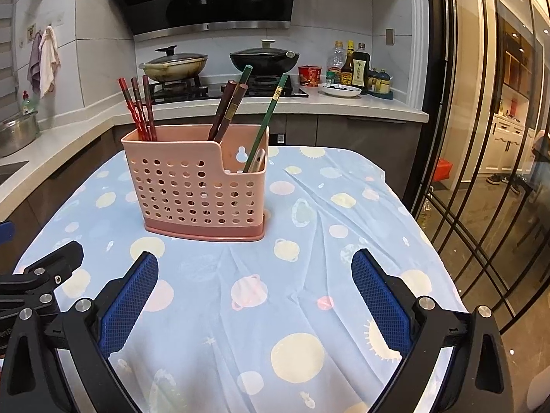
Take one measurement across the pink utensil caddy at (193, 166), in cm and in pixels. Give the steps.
Actual size: about 16.0 cm
Edges: (193, 125), (194, 239)
Size in the image = sqrt((194 - 193)^2 + (239 - 125)^2) = 114 px
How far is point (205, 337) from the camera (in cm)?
20.4
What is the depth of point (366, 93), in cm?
108.2
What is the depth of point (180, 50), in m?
1.18
